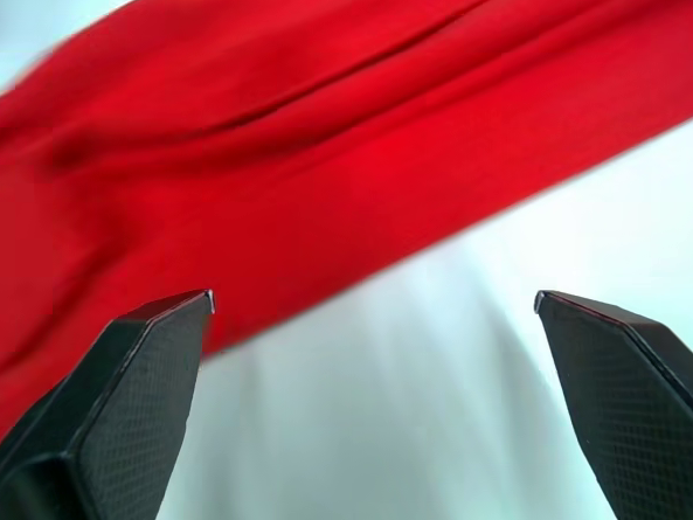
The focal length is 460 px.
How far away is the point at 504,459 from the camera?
0.116m

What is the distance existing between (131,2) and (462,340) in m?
0.188

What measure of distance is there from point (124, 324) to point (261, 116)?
11.3 cm

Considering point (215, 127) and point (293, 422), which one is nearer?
point (293, 422)

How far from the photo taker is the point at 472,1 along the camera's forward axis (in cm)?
15.6

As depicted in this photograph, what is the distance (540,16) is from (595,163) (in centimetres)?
5.3

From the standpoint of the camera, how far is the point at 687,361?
0.064m

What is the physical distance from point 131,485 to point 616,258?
0.437 feet

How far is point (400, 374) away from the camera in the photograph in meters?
0.131

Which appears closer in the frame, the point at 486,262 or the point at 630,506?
the point at 630,506

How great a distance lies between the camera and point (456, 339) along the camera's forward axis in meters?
0.132

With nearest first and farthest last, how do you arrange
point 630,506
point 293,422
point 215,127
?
point 630,506 → point 293,422 → point 215,127

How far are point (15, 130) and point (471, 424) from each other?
212 millimetres

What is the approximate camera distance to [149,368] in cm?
7.0

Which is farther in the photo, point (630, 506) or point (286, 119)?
point (286, 119)

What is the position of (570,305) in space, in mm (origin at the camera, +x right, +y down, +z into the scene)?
(43, 9, 88)

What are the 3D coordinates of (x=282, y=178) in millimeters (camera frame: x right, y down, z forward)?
(-23, -29, 165)

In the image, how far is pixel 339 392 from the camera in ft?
0.432

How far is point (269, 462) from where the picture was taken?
12.5 cm

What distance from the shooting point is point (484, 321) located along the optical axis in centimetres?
13.2

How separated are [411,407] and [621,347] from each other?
0.067 meters

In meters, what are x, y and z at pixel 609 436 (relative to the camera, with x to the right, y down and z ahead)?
(0.044, 0.029, 0.075)

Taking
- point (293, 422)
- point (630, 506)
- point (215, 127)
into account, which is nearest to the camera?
point (630, 506)
